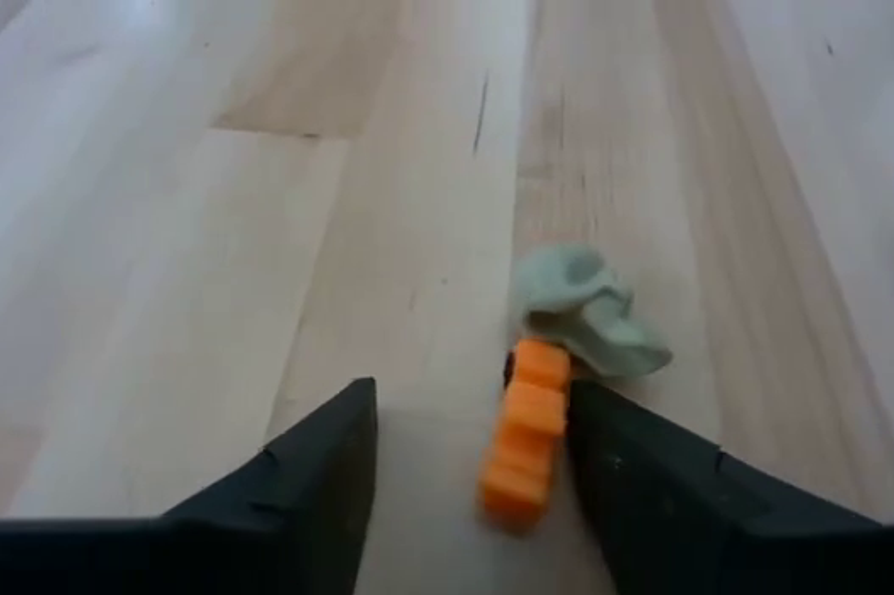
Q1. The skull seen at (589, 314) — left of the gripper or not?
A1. nope

